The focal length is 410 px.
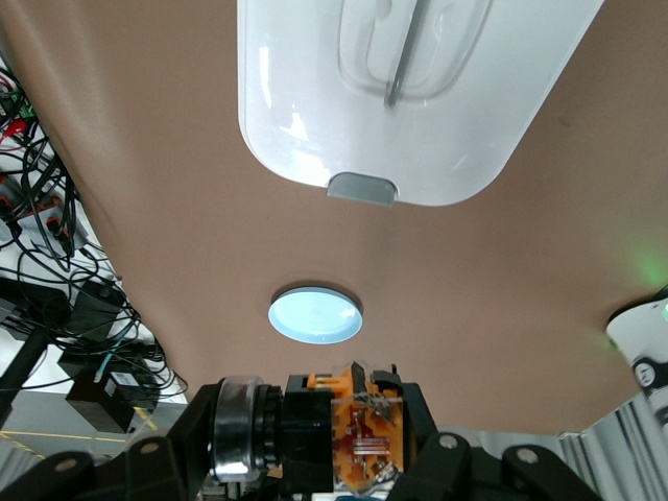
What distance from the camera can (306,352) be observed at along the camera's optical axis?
921mm

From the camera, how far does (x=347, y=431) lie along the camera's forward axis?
0.134 m

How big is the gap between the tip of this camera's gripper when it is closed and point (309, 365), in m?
0.835

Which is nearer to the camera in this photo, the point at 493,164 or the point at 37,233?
the point at 493,164

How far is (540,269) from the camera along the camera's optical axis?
67.1cm

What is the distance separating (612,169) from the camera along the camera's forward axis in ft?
1.715

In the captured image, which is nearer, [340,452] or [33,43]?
[340,452]

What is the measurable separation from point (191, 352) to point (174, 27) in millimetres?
729

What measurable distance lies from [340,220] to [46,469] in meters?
0.532

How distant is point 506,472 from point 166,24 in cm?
49.3

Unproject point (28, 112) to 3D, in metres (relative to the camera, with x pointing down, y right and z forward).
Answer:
(-0.182, -0.399, 0.519)

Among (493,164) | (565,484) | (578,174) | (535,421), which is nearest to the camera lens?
(565,484)

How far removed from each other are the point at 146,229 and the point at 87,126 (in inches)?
7.24

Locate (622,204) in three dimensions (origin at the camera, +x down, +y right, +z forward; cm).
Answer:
(-6.8, 40.2, 56.1)

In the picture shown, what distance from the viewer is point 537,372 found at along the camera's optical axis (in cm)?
93.3

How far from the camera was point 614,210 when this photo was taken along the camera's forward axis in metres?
0.571

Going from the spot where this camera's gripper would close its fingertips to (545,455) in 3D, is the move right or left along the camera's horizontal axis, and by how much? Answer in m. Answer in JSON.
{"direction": "right", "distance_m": 0.064}

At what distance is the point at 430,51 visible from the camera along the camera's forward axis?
28.5 centimetres

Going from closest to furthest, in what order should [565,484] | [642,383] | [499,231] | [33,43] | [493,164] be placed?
[565,484], [493,164], [33,43], [499,231], [642,383]

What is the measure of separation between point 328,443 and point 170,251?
630 mm

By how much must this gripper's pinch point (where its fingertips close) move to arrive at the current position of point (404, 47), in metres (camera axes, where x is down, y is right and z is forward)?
(-0.204, 0.059, 0.119)

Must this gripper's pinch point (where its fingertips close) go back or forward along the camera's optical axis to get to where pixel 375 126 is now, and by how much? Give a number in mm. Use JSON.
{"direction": "forward", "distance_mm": 165}

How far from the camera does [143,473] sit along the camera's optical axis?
9.8 cm

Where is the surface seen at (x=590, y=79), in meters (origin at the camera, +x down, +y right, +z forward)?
(-0.190, 0.280, 0.441)

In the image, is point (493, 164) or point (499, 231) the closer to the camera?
point (493, 164)

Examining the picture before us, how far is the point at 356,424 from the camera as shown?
13.4 centimetres

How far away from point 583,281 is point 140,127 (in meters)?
0.730
